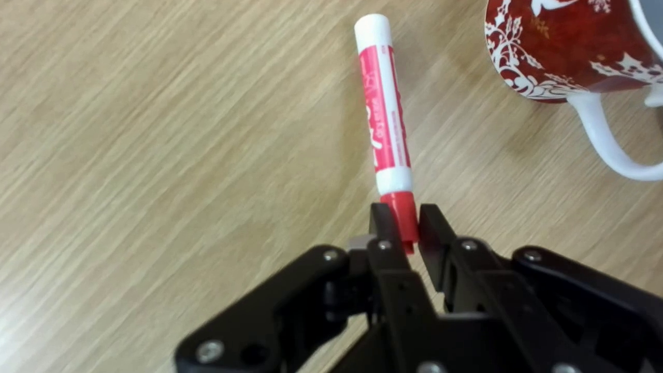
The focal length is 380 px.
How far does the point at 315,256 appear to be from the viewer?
119mm

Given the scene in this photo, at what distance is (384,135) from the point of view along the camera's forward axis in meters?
0.18

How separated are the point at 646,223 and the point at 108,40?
342 mm

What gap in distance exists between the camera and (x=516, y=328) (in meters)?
0.08

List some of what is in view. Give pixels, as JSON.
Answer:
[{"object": "solid red cap", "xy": [402, 209]}]

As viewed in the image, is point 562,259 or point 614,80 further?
point 614,80

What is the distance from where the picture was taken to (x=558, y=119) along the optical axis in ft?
0.77

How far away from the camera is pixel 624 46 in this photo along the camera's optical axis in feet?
0.48

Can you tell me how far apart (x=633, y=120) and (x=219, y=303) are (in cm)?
27.9

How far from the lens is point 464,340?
8.8 cm

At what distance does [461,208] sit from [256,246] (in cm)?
12.5

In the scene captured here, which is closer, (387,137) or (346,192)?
(387,137)

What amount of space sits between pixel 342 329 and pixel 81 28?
198 millimetres

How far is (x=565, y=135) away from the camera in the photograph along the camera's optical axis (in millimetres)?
236

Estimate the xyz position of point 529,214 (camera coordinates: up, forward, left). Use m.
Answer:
(-0.017, 0.239, -0.122)

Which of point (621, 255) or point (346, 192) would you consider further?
point (621, 255)

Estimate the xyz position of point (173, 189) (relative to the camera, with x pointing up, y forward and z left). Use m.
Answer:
(-0.001, 0.212, 0.090)

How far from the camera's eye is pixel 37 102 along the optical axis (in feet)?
0.65
